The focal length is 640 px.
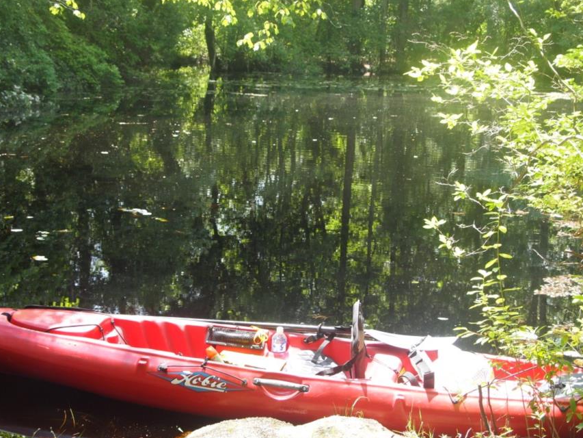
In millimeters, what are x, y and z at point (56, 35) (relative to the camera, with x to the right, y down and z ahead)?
(-7811, -6074, 21391)

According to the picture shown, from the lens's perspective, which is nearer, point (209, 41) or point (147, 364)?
point (147, 364)

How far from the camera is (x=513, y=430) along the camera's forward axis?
407cm

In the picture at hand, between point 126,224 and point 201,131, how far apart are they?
7.51 metres

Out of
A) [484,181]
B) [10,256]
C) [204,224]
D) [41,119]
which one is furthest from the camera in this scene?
[41,119]

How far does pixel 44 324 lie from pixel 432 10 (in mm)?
35078

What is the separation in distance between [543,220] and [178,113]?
39.7 ft

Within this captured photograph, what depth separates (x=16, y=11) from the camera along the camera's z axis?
18.9 metres

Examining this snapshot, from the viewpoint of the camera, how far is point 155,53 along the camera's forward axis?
91.1 ft

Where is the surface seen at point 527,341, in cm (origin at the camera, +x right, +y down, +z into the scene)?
(127, 66, 347)

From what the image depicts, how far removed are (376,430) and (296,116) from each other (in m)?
16.3

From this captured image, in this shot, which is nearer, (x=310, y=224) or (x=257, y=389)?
(x=257, y=389)

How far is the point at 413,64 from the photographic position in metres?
36.3

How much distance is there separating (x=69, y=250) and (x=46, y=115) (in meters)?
11.0

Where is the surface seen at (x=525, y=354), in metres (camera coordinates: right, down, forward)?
(1.21, 0.70, 3.32)

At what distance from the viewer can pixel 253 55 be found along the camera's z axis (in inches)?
1321

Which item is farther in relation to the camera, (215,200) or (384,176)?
(384,176)

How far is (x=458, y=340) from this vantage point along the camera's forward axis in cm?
584

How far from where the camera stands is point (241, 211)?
9446 mm

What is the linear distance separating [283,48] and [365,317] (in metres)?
28.9

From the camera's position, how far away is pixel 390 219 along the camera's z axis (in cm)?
937

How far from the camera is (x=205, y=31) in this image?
1233 inches

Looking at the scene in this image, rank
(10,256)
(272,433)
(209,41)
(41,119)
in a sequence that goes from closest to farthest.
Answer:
(272,433) < (10,256) < (41,119) < (209,41)
